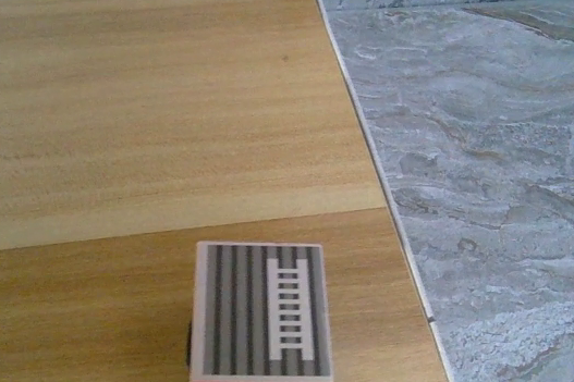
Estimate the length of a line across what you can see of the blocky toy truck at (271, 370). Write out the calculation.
True size: about 2.6 cm
Edges: (188, 368), (332, 372)
Size in pixels = sqrt((332 - 188)^2 + (372 - 368)^2) = 144 px
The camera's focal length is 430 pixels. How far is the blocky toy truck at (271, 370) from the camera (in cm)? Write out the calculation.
Depth = focal length * true size / size in pixels = 430 * 2.6 / 144 = 7.8 cm
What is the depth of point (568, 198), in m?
0.335
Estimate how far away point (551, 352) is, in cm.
28.1
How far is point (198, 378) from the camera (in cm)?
7.7
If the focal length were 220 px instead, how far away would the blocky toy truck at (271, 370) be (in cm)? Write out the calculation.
Depth = focal length * true size / size in pixels = 220 * 2.6 / 144 = 4.0 cm
